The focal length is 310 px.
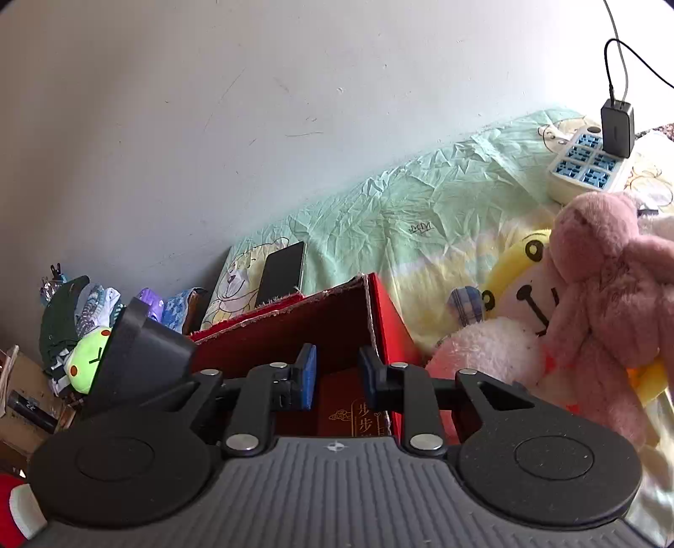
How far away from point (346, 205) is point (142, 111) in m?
0.429

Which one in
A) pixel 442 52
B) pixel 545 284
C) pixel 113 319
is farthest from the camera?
pixel 113 319

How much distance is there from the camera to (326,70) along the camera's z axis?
427 millimetres

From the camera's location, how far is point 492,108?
0.461 metres

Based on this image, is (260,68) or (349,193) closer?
(260,68)

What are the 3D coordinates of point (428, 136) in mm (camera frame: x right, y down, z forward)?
(152, -243, 504)

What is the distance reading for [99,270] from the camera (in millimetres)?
686

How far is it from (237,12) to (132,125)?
28.9 centimetres

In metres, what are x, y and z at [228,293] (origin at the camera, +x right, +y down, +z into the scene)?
(-0.195, 0.033, 0.514)

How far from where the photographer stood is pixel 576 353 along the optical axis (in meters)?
0.131

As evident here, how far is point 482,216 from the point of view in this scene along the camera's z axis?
359 mm

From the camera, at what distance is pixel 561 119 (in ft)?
1.307

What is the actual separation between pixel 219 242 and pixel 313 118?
33.7 cm

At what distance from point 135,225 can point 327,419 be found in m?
0.639

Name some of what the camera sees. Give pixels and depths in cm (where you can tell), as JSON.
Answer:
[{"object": "phone", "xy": [282, 270], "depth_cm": 46.3}, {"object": "green sheet", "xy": [400, 202], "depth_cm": 45.8}, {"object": "charger", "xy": [617, 131]}, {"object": "green frog toy", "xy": [91, 358], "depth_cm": 39.0}, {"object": "pink plush toy", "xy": [598, 304], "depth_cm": 12.3}, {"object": "white-and-yellow plush", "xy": [506, 304], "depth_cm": 20.1}]

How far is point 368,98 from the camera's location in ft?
1.512

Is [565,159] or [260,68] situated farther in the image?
[260,68]

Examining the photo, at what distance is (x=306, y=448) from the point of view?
0.054 meters
